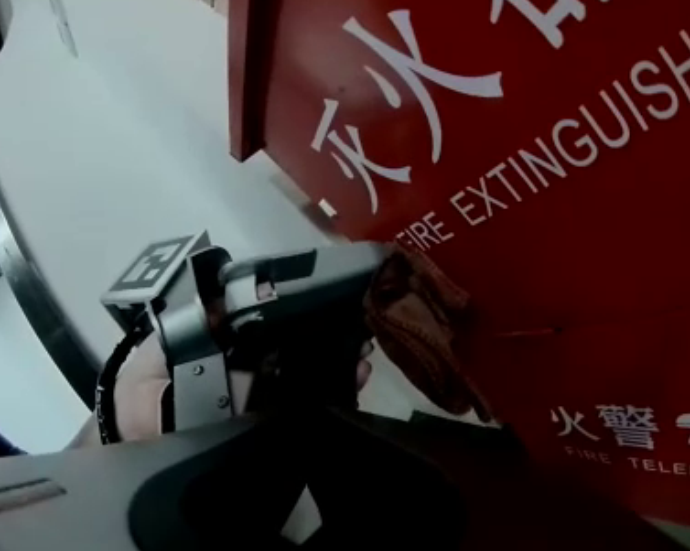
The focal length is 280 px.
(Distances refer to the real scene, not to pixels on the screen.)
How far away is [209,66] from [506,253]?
426mm

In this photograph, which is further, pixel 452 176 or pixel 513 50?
pixel 452 176

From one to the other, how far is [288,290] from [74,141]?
2.046 feet

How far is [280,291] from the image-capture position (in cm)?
14.1

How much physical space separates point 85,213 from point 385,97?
1.738ft

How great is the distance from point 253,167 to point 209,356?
232 millimetres

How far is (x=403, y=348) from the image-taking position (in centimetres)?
12.9

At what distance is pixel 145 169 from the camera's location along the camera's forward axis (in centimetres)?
41.4

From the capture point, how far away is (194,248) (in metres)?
0.160

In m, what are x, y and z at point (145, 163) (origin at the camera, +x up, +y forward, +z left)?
(0.212, 0.416, 0.369)

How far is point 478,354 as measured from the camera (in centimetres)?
20.6

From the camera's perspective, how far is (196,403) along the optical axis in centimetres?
10.8

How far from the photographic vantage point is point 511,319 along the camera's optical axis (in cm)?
15.5

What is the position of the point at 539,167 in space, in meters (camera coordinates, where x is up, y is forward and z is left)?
(0.039, 0.089, -0.073)

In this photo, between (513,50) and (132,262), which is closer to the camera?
(513,50)

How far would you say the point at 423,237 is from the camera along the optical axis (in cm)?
16.0
